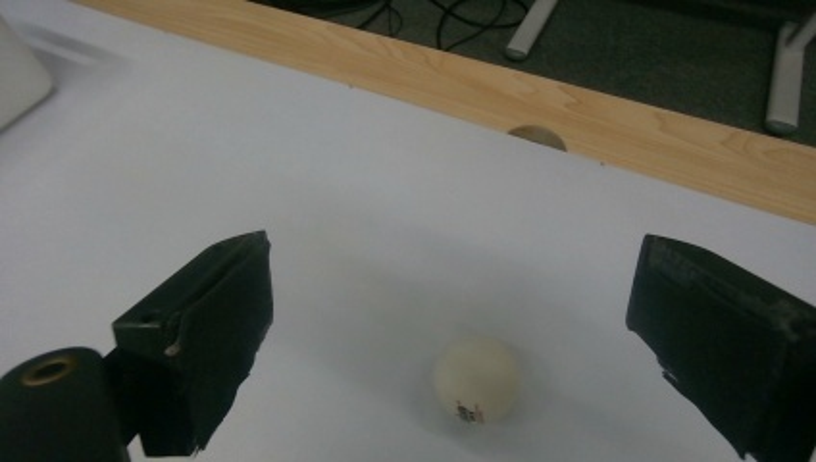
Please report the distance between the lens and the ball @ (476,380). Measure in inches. 7.3 in
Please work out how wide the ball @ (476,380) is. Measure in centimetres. 4.0 cm
